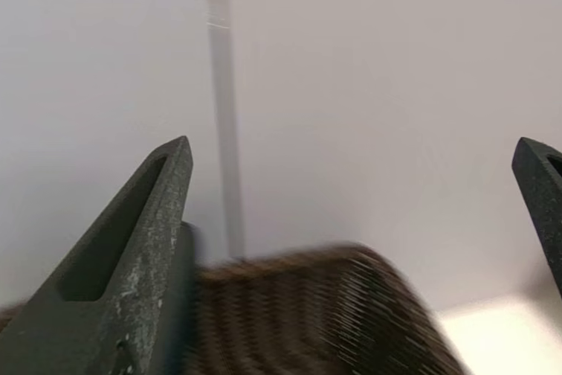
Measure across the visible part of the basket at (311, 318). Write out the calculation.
True size: about 18.4 cm
Edge pixels: (196, 333), (439, 335)
Size in pixels = sqrt((439 - 196)^2 + (335 - 333)^2) = 243 px
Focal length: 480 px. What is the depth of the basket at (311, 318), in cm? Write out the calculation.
Distance = focal length * true size / size in pixels = 480 * 18.4 / 243 = 36.3 cm
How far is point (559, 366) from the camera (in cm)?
41.7
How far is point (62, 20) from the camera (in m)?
0.27
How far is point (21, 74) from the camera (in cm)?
27.4
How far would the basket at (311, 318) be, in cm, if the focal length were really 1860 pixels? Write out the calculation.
Distance = focal length * true size / size in pixels = 1860 * 18.4 / 243 = 140.8 cm
